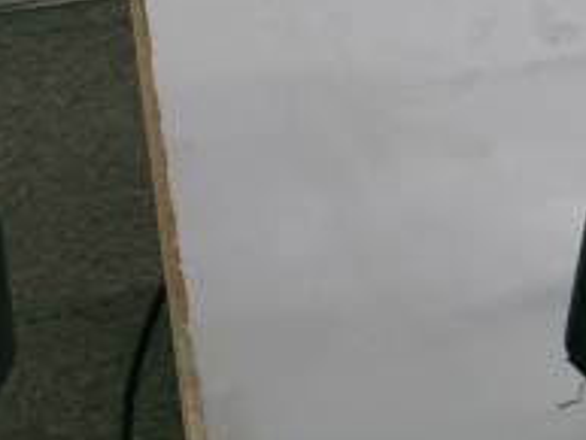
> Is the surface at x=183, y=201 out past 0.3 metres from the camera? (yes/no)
No.
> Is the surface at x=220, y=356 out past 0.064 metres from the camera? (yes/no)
Yes.
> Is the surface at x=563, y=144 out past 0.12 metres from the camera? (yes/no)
Yes.
